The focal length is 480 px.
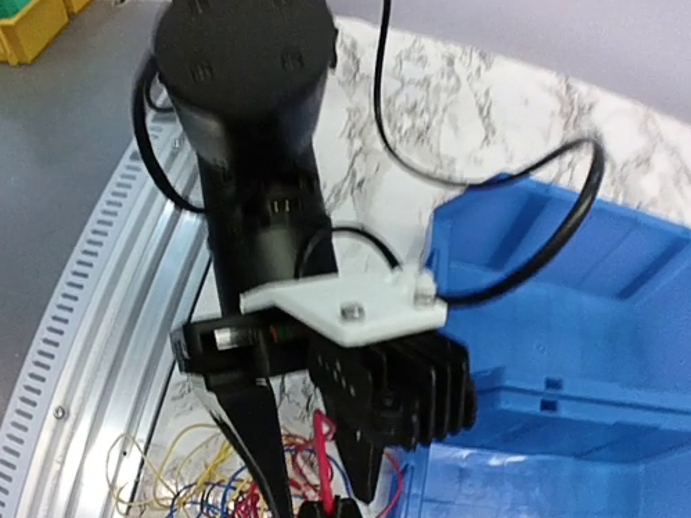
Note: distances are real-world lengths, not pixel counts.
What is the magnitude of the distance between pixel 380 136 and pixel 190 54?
1.190ft

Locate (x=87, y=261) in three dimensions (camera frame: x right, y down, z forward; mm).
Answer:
(-224, 0, 376)

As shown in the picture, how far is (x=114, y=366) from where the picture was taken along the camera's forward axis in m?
0.33

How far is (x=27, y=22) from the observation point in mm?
470

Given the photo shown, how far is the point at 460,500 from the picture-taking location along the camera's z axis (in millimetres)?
306

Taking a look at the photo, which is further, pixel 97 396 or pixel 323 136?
pixel 323 136

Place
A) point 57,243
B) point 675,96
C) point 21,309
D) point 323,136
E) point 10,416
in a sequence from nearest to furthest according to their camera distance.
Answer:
point 10,416, point 21,309, point 57,243, point 323,136, point 675,96

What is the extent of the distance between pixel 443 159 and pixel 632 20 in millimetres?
398

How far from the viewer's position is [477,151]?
483 millimetres

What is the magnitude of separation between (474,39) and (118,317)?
598 millimetres

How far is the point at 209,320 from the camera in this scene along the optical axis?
0.554 ft

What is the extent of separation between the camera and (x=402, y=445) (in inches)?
4.62

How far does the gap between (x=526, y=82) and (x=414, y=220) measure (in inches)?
11.56

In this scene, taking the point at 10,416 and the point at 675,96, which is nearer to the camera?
the point at 10,416

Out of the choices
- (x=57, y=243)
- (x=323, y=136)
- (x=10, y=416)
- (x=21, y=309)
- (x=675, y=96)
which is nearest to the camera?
(x=10, y=416)

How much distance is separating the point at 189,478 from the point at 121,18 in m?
0.60

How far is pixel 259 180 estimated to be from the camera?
0.19 metres

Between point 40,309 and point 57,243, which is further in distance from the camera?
point 57,243

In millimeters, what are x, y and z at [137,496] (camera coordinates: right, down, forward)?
(-146, 167, 285)

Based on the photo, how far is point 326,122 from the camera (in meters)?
0.48

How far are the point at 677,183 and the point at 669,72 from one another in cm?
21.7

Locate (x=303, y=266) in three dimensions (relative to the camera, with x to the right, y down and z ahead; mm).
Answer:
(-17, 3, 195)

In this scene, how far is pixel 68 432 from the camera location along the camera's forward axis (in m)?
0.30
